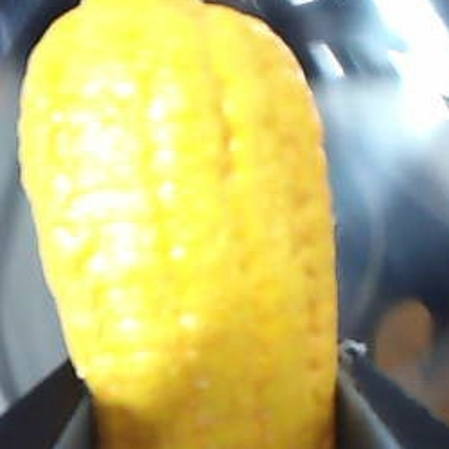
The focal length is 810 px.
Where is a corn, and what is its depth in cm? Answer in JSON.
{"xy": [173, 164], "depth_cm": 9.9}
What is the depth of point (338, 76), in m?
0.334
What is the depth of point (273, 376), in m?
0.103
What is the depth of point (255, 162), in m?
0.102
